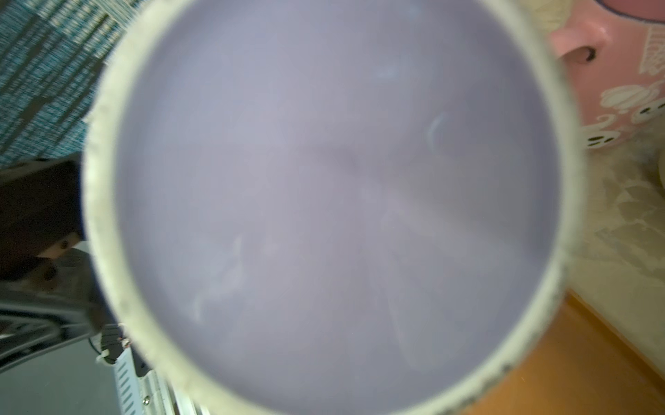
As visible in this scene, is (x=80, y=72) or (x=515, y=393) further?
(x=80, y=72)

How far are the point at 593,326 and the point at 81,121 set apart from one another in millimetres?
757

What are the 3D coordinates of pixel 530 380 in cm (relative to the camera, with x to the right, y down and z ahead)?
(15.2, 12.5, 17.6)

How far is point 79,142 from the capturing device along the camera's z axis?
0.461 m

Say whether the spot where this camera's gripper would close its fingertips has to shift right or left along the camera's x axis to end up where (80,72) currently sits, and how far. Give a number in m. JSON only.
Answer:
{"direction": "left", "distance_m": 0.434}

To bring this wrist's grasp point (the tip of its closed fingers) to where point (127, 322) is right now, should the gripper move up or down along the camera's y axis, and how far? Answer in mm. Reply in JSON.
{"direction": "up", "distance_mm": 25}

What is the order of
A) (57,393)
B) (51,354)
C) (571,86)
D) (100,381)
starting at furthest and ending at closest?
(51,354)
(57,393)
(100,381)
(571,86)

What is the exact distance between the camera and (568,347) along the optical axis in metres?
0.173

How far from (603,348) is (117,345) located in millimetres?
566

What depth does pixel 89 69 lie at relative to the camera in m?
0.413

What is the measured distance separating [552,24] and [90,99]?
0.714 meters

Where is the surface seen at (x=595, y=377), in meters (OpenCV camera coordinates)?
(0.188, 0.114, 0.164)

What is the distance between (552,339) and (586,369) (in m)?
0.023

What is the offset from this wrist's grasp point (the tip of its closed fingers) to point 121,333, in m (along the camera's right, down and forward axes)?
(-0.322, 0.139, 0.269)

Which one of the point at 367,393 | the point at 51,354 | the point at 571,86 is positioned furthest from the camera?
the point at 51,354

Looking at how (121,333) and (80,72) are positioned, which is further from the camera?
(80,72)

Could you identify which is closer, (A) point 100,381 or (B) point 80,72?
(A) point 100,381

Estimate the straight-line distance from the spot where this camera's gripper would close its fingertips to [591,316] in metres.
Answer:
0.209

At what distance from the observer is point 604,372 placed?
163 mm

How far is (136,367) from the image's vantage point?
0.326 m

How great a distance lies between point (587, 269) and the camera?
7.30 inches

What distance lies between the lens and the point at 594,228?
0.628 feet

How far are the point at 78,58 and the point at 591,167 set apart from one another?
0.715 meters

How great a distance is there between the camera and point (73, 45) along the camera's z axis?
0.386 meters

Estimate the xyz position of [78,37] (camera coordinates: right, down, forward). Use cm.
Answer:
(-41.2, -25.9, 38.4)

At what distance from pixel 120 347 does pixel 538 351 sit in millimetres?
520

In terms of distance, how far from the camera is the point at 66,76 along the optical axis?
401 millimetres
